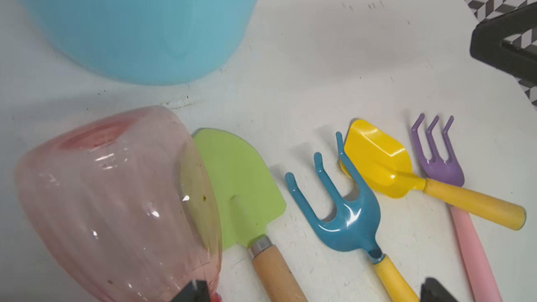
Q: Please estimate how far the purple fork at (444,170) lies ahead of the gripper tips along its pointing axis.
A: 22.4cm.
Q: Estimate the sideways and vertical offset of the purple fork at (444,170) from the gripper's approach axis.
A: 18.7cm right, 11.5cm down.
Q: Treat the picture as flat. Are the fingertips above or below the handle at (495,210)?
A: Below.
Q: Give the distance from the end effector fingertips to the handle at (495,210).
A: 27.8cm.
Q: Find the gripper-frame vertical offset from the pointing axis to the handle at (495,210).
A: 11.0cm down.
